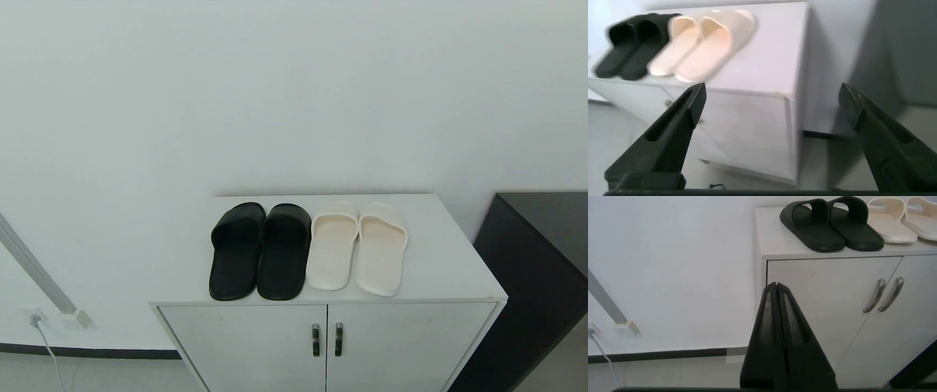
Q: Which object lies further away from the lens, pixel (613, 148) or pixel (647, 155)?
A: Pixel (613, 148), I'd say.
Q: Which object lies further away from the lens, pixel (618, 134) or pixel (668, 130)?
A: Pixel (618, 134), I'd say.
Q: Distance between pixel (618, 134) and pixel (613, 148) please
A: About 9.5 centimetres, straight-line.
